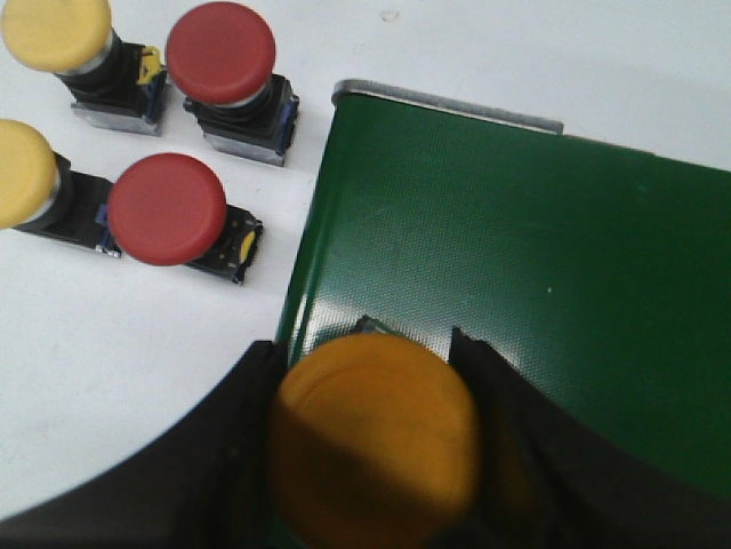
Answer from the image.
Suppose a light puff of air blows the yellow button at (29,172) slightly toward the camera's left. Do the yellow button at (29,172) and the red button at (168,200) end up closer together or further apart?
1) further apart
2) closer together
1) further apart
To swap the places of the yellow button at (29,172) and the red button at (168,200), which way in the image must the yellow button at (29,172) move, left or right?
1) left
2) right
2) right
